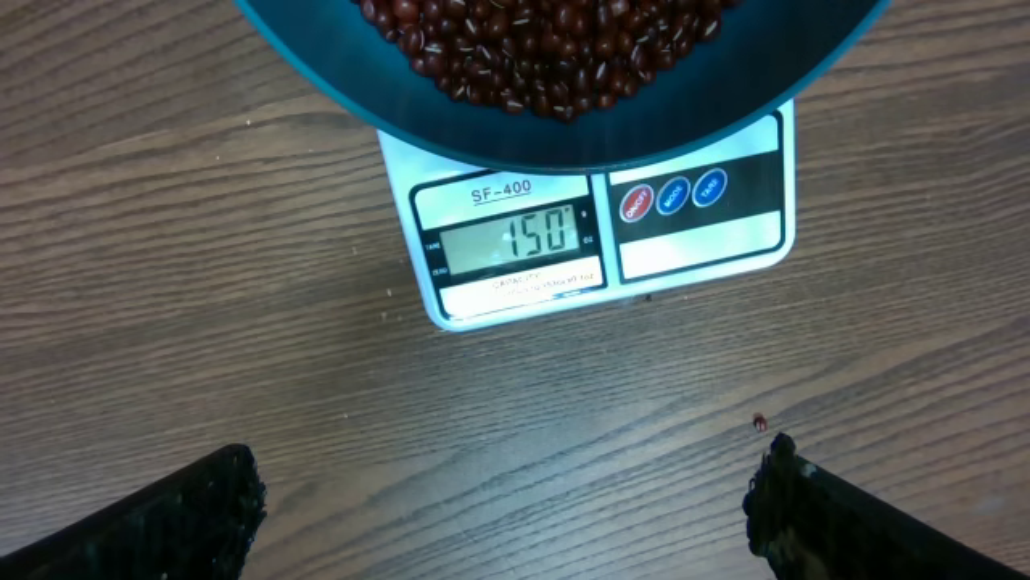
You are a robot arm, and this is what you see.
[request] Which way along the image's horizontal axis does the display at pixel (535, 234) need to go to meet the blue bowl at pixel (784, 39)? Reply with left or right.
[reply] Right.
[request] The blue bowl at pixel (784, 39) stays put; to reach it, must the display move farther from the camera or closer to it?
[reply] Closer.
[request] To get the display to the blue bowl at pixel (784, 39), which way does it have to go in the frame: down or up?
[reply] Up.
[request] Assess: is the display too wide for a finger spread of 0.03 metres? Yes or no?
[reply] No.
